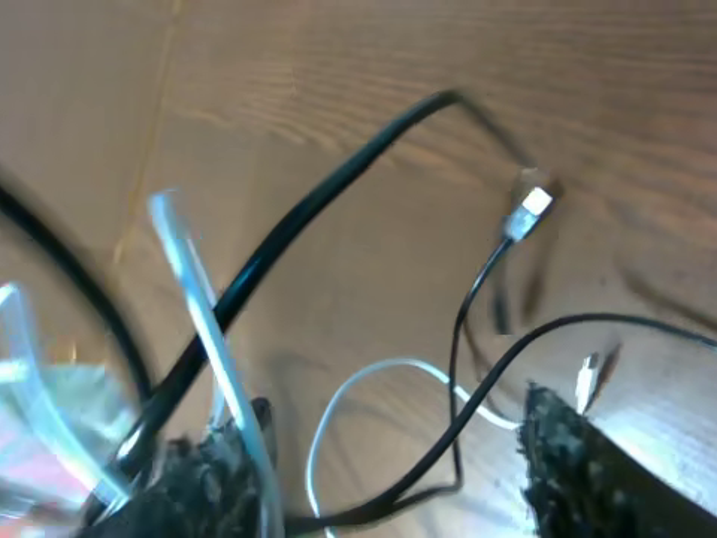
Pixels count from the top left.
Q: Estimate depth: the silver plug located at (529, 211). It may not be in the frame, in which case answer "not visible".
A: 29.3 cm
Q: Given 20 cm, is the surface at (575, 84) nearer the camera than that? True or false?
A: false
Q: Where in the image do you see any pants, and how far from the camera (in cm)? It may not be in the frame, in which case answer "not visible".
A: not visible
